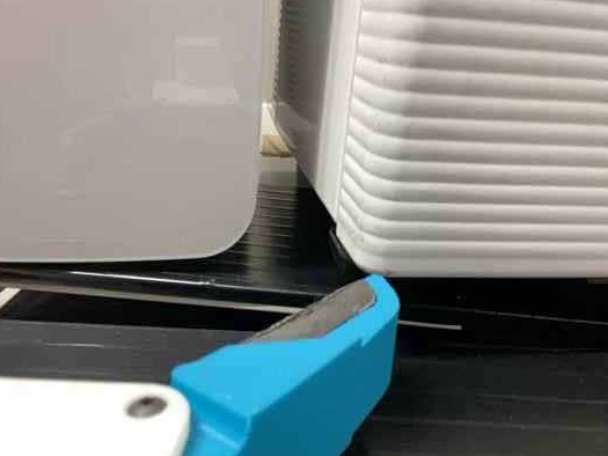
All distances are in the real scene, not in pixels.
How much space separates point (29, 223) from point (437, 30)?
0.208m

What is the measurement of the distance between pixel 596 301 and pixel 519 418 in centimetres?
11.0

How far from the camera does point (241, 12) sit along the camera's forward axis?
0.226 m

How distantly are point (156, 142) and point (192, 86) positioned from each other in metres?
0.032

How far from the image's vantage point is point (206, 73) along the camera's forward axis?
0.235 meters

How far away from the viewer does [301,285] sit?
28.9 cm

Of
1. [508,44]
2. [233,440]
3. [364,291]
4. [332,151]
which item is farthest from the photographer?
[332,151]

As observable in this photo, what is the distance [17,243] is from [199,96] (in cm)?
11.9

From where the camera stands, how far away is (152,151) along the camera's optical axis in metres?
0.248

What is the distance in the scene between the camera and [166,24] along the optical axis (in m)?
0.225

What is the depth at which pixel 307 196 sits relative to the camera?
0.422 meters

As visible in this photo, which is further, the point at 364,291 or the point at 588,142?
the point at 588,142

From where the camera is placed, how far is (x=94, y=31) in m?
0.224

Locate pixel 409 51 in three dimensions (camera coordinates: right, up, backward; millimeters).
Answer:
(39, 66, -194)

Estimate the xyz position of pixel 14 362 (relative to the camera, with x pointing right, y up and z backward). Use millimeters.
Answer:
(-127, -59, -232)

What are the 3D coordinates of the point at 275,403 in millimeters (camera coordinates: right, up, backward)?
(-5, -28, -83)

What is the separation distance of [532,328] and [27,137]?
0.889 feet

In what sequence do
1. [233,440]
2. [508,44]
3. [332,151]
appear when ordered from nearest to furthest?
[233,440]
[508,44]
[332,151]

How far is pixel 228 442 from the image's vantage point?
0.077 m

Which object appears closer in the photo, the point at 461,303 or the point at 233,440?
the point at 233,440

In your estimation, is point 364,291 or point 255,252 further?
point 255,252

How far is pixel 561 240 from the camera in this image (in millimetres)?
238

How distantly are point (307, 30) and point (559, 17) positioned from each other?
6.57 inches
